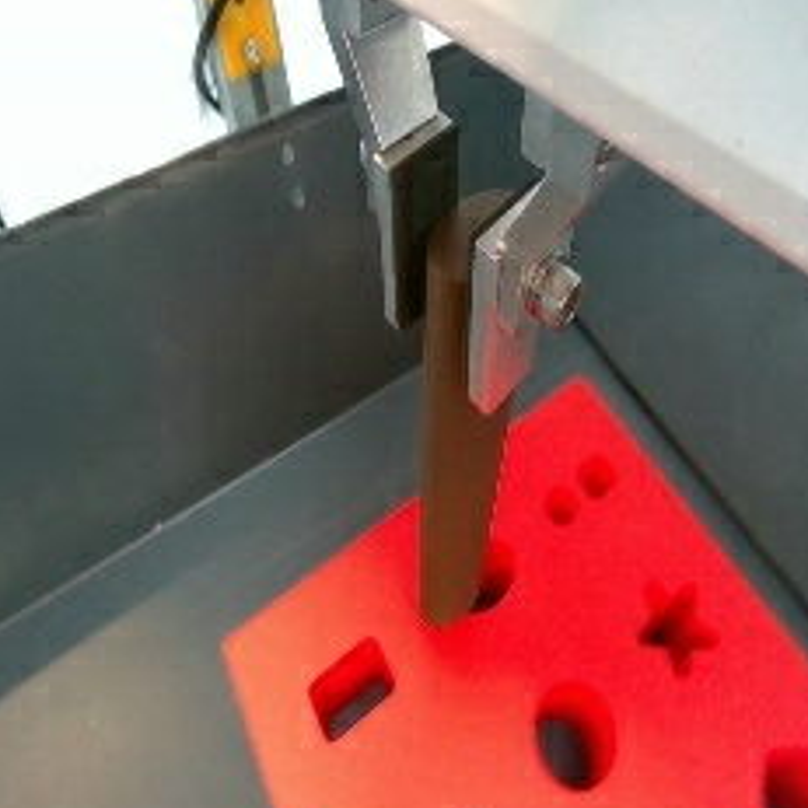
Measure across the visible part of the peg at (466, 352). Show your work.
Actual size ≈ 14.4 cm
Edge pixels: (460, 618), (471, 198)
Size in the image = √((471 - 460)² + (618 - 198)²) = 420 px
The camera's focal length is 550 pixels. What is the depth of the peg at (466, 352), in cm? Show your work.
Distance = focal length · actual size / size in the image = 550 · 14.4 / 420 = 18.9 cm
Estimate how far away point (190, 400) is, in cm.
32.3
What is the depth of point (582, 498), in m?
0.292
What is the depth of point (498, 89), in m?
0.341
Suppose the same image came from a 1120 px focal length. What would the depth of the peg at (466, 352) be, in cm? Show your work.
Distance = focal length · actual size / size in the image = 1120 · 14.4 / 420 = 38.4 cm
